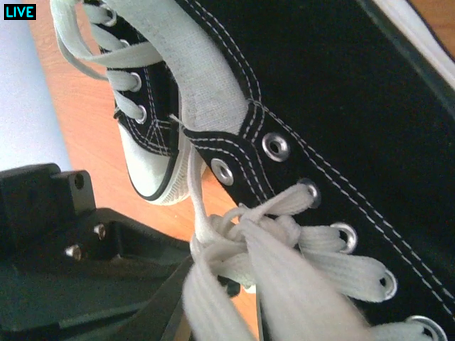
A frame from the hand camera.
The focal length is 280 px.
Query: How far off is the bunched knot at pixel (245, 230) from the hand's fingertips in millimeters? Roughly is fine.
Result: 19
